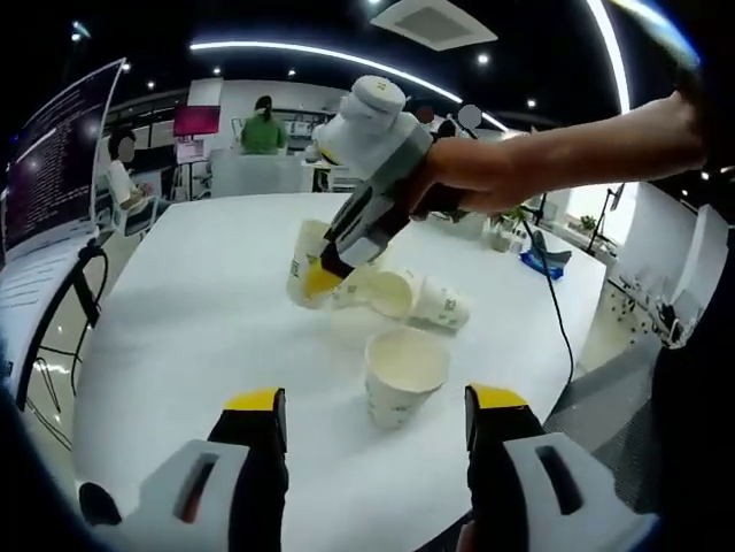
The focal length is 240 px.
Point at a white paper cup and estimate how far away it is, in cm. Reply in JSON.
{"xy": [396, 288], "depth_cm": 36.9}
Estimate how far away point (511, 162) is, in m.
0.151
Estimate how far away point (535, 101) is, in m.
2.934
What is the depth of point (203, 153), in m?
1.954
